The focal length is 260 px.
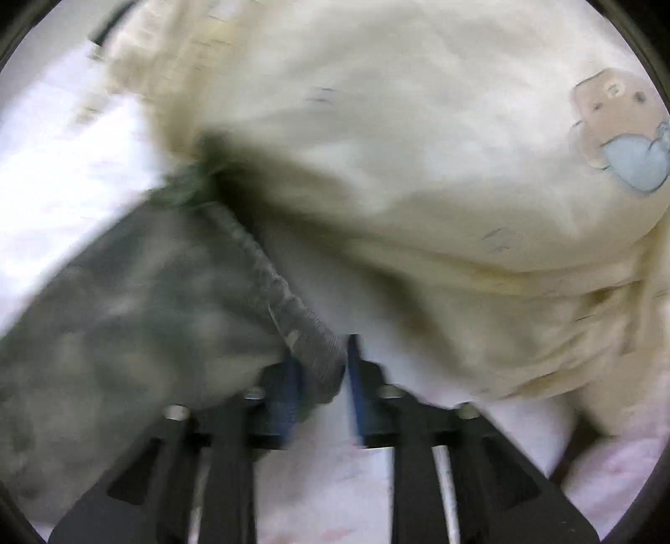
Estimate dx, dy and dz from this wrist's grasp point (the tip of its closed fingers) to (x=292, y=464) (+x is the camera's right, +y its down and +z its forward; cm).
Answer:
(-2.9, 12.7, 5.4)

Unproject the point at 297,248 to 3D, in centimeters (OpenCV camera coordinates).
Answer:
(-2.5, -2.8, 23.8)

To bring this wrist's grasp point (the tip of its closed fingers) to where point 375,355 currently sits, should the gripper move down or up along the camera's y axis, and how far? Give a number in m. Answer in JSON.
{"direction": "down", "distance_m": 0.033}

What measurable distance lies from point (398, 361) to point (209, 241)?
8.00 inches

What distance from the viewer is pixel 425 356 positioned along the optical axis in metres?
0.229

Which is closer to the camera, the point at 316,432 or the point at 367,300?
the point at 316,432

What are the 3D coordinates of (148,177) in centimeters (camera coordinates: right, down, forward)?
(-20.4, -11.8, 23.2)

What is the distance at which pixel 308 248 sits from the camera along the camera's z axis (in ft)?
0.786

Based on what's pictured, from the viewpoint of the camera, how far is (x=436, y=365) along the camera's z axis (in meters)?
0.228

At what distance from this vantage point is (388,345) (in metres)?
0.228

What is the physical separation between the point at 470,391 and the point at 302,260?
0.724 feet

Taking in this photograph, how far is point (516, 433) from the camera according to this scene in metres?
0.219

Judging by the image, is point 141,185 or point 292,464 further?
point 141,185

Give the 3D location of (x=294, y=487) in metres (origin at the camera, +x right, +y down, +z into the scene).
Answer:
(-0.027, 0.188, 0.176)

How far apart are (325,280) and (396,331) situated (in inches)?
3.24

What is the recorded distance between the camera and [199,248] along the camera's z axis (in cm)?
20.5

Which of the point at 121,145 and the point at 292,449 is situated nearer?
the point at 292,449

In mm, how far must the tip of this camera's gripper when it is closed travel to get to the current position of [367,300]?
115

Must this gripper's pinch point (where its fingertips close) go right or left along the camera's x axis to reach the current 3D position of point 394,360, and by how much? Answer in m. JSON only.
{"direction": "right", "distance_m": 0.064}

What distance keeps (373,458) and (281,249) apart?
0.215 m

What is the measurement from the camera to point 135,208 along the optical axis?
21.3 centimetres

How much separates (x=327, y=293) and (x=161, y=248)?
15.5 cm

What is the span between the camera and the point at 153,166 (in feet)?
0.774

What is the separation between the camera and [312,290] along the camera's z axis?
0.231m

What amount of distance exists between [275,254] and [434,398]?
208 mm
